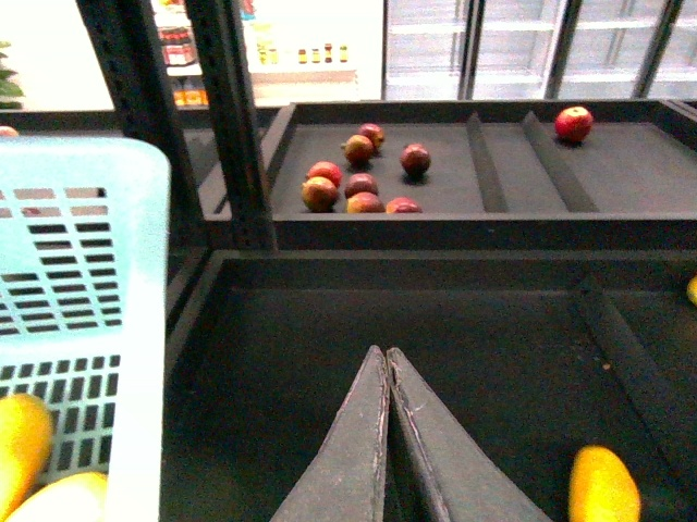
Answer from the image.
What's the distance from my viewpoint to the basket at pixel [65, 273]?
0.323 m.
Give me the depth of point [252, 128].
0.724 m.
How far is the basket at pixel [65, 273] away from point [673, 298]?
0.904 m.
